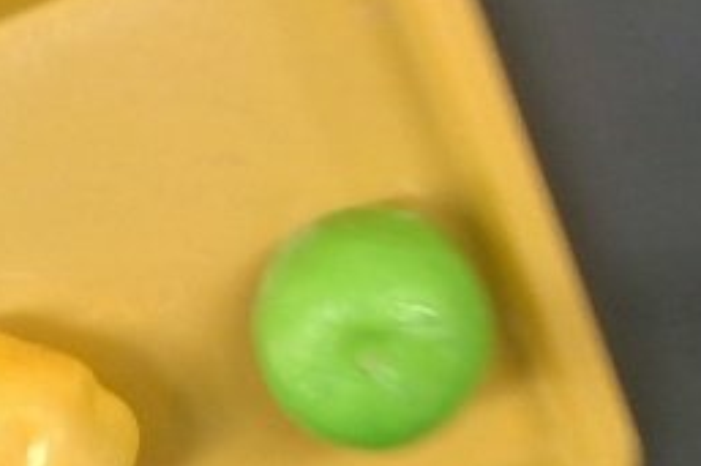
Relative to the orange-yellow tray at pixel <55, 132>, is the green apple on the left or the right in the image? Right.
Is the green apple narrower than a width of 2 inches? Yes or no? No.
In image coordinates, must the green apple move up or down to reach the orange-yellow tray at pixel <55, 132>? Up.
